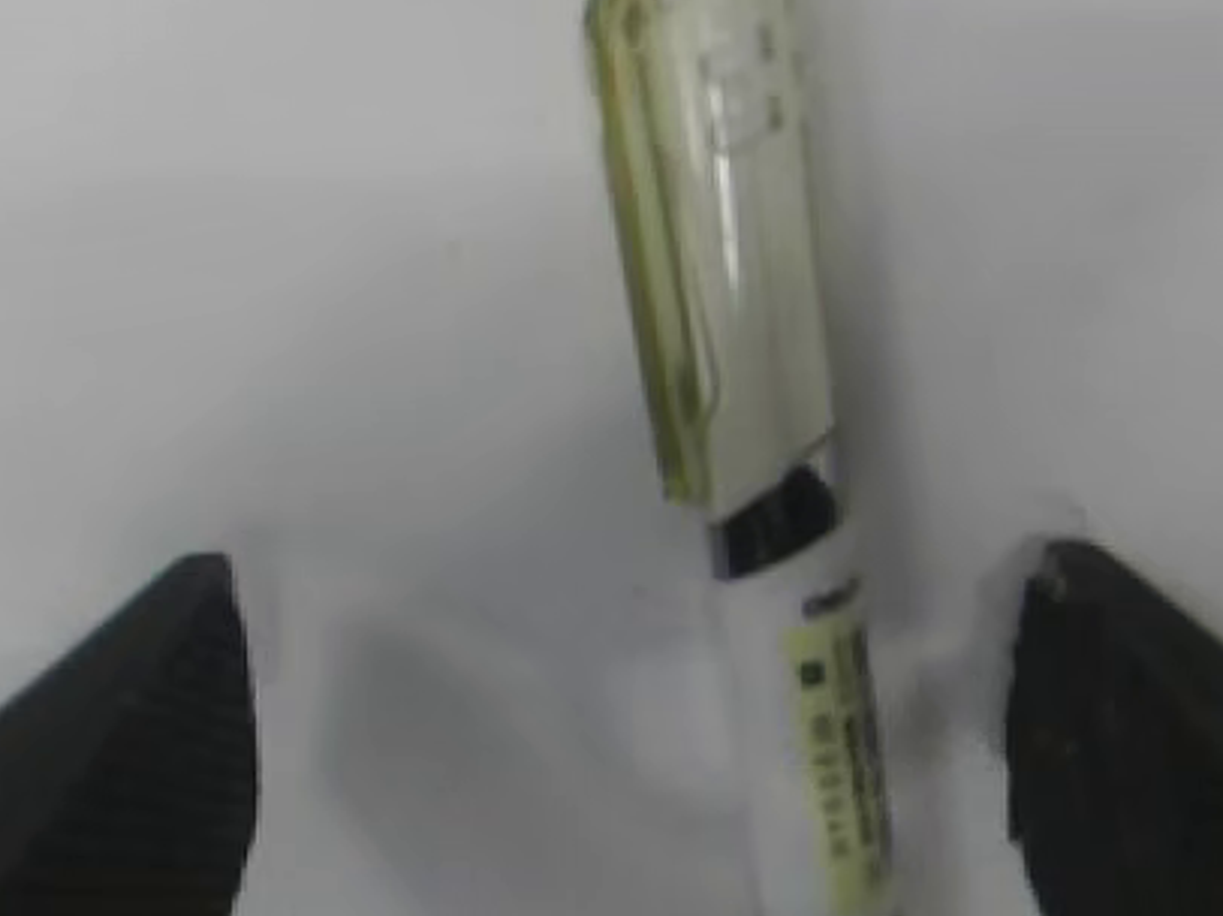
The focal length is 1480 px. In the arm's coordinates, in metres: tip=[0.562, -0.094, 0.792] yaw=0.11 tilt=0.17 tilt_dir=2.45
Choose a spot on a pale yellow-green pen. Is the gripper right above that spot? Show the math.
Pale yellow-green pen: at (751, 396)
Where the gripper would land: (628, 563)
Offset right in the image ≈ 0.010 m
Offset up in the image ≈ 0.019 m
Image right, in the arm's axes = (cos(yaw), sin(yaw)) = (cos(0.11), sin(0.11)) = (0.994, 0.110)
Image up, in the arm's axes = (-sin(yaw), cos(yaw)) = (-0.110, 0.994)
Move = offset right × image right + offset up × image up = 0.010 × (0.994, 0.110) + 0.019 × (-0.110, 0.994) = (0.008, 0.020) m
New position = tip + move = (0.562, -0.094) + (0.008, 0.020) = (0.570, -0.074) m
Length of the move = √(0.008² + 0.020²) = 0.022 m
Lined up (within 0.02 m)? 0.022 ≥ 0.02, so no
